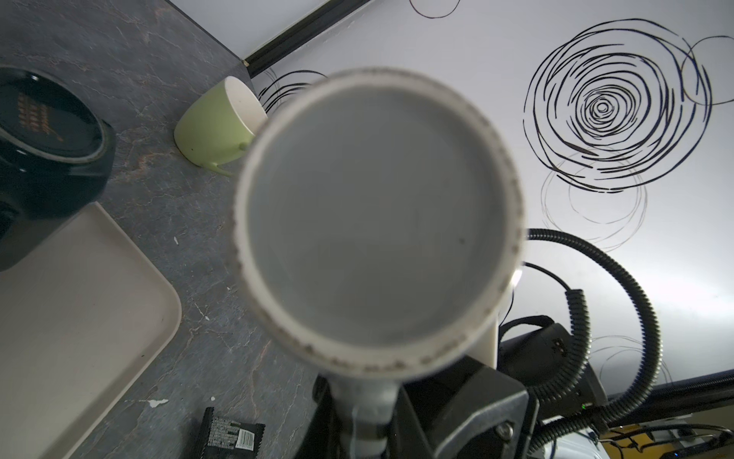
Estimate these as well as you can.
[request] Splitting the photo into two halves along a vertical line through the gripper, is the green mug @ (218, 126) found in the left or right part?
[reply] left
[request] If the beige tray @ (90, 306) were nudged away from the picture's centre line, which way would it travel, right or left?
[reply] left
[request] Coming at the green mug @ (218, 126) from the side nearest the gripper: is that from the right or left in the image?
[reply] right
